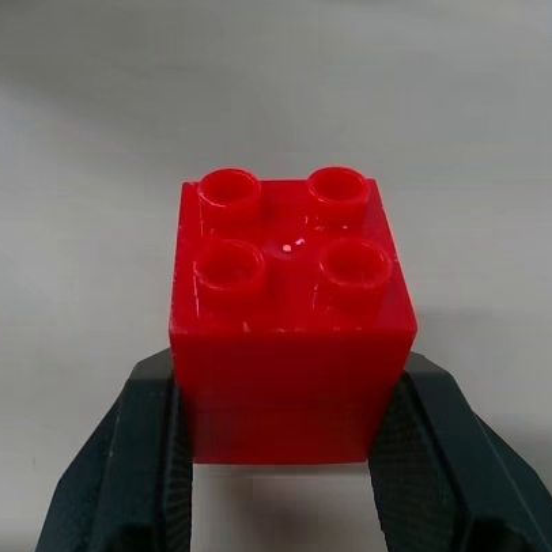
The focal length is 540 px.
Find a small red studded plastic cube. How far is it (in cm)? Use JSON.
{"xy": [292, 318], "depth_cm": 6.9}
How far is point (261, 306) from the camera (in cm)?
7.1
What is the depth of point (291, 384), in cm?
7.5
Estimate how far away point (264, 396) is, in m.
0.08
